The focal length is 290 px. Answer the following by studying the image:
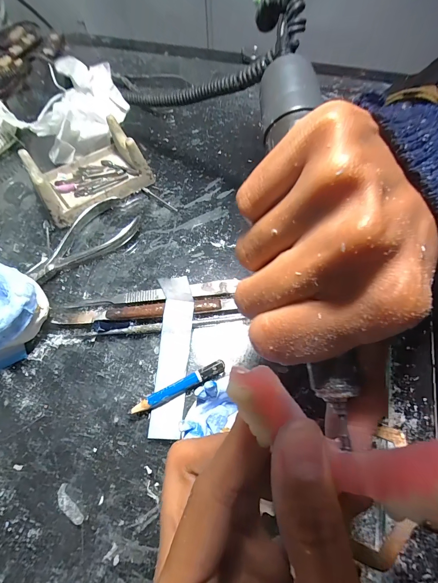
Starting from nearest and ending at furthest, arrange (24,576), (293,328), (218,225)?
(293,328) → (24,576) → (218,225)

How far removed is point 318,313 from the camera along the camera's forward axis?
8.9cm

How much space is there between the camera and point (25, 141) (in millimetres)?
312

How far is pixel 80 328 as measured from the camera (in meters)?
0.211

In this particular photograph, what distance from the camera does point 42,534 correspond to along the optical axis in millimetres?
159

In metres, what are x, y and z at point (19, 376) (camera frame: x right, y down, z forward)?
(-0.138, 0.059, 0.198)

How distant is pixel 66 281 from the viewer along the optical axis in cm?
23.2

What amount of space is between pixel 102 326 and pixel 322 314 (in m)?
0.166

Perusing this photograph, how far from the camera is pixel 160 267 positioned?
238 mm

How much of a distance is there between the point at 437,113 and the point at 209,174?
0.650 ft

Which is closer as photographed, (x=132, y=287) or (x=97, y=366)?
(x=97, y=366)

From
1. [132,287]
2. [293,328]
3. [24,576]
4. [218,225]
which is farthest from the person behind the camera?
[218,225]

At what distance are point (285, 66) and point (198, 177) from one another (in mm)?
167

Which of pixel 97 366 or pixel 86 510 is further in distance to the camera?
pixel 97 366

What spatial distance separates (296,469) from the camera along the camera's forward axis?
85 millimetres

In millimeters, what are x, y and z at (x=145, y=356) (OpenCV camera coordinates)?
(-52, 46, 204)

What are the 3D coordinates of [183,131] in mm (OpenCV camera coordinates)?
(-40, -178, 318)

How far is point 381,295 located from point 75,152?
317 mm

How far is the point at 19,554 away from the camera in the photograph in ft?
0.509

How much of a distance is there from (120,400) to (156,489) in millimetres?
57

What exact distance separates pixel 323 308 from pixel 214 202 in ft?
0.673

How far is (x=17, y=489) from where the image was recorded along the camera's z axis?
16.9 cm

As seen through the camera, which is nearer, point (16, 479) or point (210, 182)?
point (16, 479)
